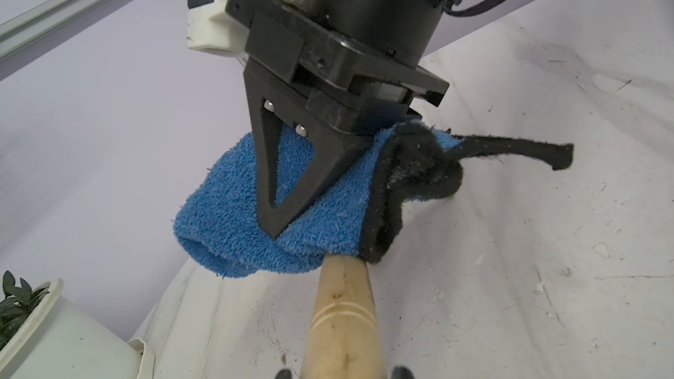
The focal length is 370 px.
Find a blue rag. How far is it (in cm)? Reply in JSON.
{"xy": [230, 228], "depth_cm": 20.1}
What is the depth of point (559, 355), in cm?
19.0
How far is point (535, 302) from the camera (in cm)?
21.6
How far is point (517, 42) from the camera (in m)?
0.447
